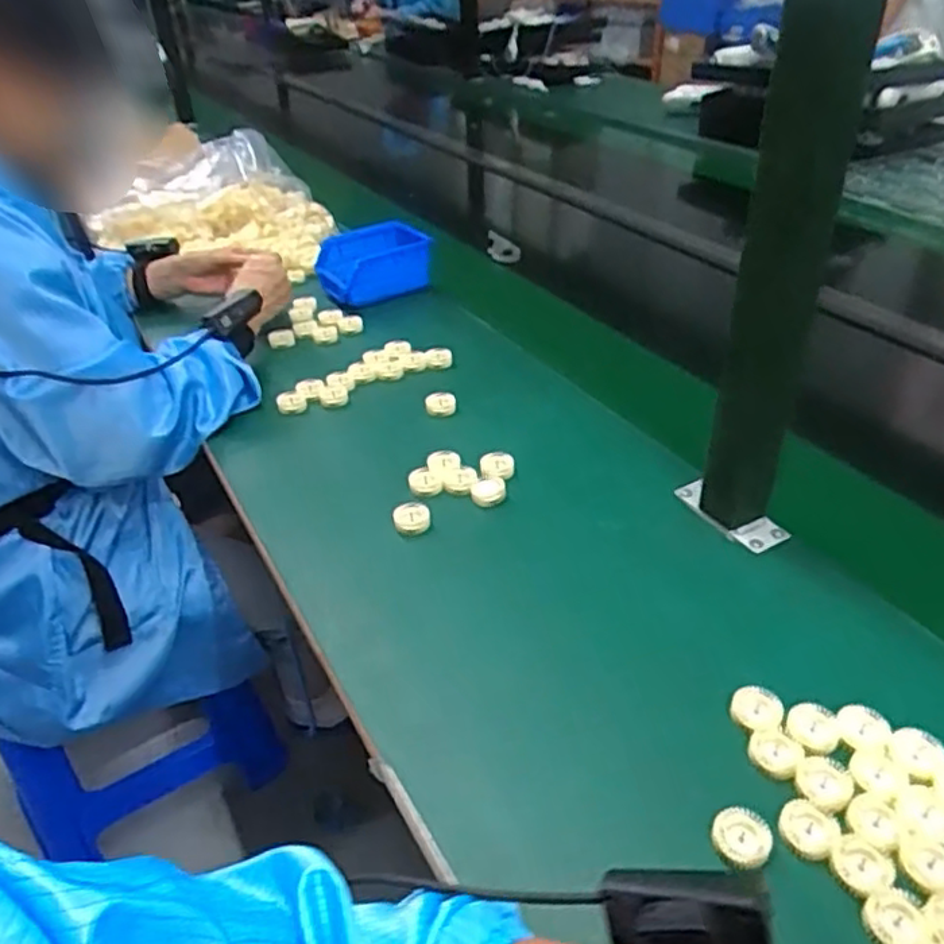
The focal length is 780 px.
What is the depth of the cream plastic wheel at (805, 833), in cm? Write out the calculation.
Edge pixels: (781, 809), (836, 844)
Actual size ~ 3.8 cm
Size in the image = sqrt((836 - 781)**2 + (844 - 809)**2) = 65 px
Distance = focal length * actual size / size in the image = 780 * 3.8 / 65 = 45.6 cm
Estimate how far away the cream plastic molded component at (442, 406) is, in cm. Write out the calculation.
Edge pixels: (424, 404), (457, 404)
Actual size ~ 3.5 cm
Size in the image = 457 - 424 = 33 px
Distance = focal length * actual size / size in the image = 780 * 3.5 / 33 = 82.7 cm
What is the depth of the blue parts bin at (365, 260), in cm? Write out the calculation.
Edge pixels: (316, 277), (432, 242)
Actual size ~ 16.3 cm
Size in the image = sqrt((432 - 316)**2 + (277 - 242)**2) = 121 px
Distance = focal length * actual size / size in the image = 780 * 16.3 / 121 = 105.1 cm
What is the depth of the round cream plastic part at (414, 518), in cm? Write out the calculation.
Edge pixels: (392, 518), (431, 518)
Actual size ~ 3.5 cm
Size in the image = 431 - 392 = 39 px
Distance = focal length * actual size / size in the image = 780 * 3.5 / 39 = 70.0 cm
